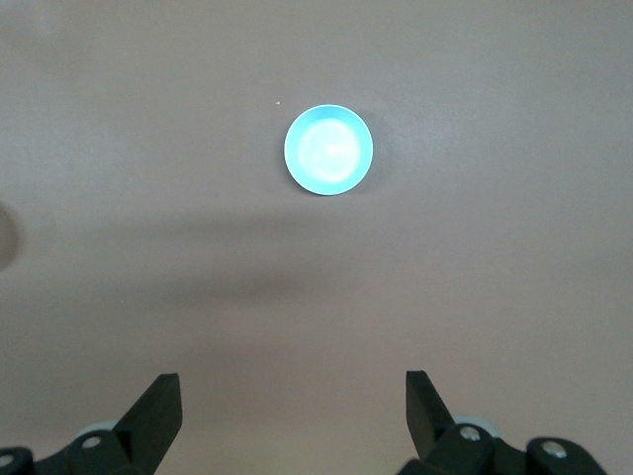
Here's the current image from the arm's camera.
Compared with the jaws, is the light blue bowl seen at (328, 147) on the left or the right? right
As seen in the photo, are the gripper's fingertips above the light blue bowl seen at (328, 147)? no
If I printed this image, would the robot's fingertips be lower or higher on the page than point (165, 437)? higher
